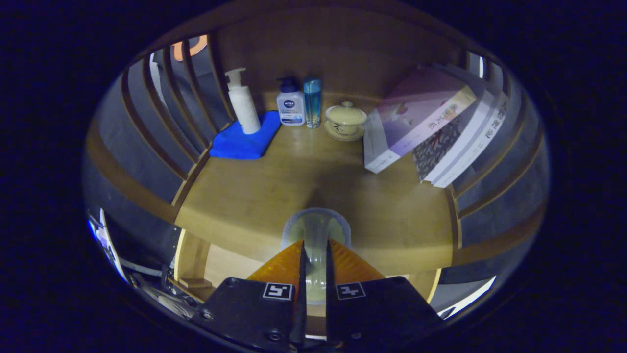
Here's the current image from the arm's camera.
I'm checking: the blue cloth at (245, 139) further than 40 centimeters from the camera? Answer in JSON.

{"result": false}

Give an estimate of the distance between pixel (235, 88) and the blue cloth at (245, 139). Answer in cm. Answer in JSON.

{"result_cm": 13.2}

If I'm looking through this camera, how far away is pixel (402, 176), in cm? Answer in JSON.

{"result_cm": 26.6}

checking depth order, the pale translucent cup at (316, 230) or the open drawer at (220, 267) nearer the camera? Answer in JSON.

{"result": "pale translucent cup"}

